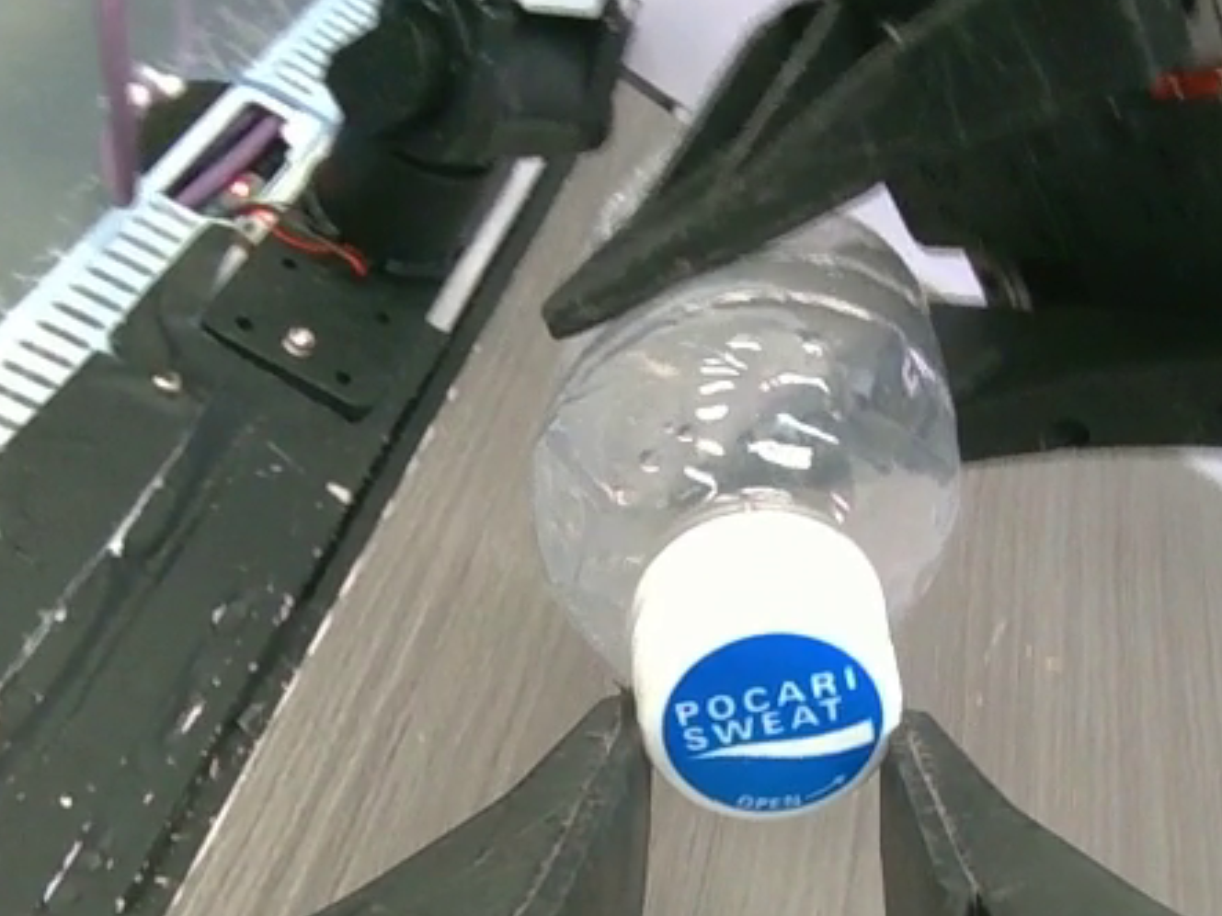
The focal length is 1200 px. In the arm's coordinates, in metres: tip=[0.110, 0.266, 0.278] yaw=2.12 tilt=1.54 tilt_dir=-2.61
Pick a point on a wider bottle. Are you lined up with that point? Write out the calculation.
Wider bottle: pixel (751, 431)
Where the gripper would land if it went straight down: (762, 728)
Error right in the image ≈ -0.009 m
Error up in the image ≈ 0.038 m
Image right, in the arm's axes = (cos(yaw), sin(yaw)) = (cos(2.12), sin(2.12)) = (-0.522, 0.853)
Image up, in the arm's axes = (-sin(yaw), cos(yaw)) = (-0.853, -0.522)
Move = error right · image right + error up · image up = -0.009 · (-0.522, 0.853) + 0.038 · (-0.853, -0.522) = (-0.028, -0.028) m
New position = tip + move = (0.110, 0.266) + (-0.028, -0.028) = (0.082, 0.238) m
Length of the move = √((-0.028)² + (-0.028)²) = 0.040 m
Lined up (within 0.02 m)? 0.040 ≥ 0.02, so no
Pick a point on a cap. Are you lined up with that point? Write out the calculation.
Cap: pixel (768, 680)
Where the gripper would land if it went straight down: (762, 728)
Error right in the image ≈ -0.012 m
Error up in the image ≈ -0.008 m (measured parallel to the ground, though from here the point appears above the landing spot)
Image right, in the arm's axes = (cos(yaw), sin(yaw)) = (cos(2.12), sin(2.12)) = (-0.522, 0.853)
Image up, in the arm's axes = (-sin(yaw), cos(yaw)) = (-0.853, -0.522)
Move = error right · image right + error up · image up = -0.012 · (-0.522, 0.853) + (-0.008) · (-0.853, -0.522) = (0.013, -0.006) m
New position = tip + move = (0.110, 0.266) + (0.013, -0.006) = (0.123, 0.260) m
Length of the move = √(0.013² + (-0.006)²) = 0.014 m
Lined up (within 0.02 m)? 0.014 < 0.02, so yes
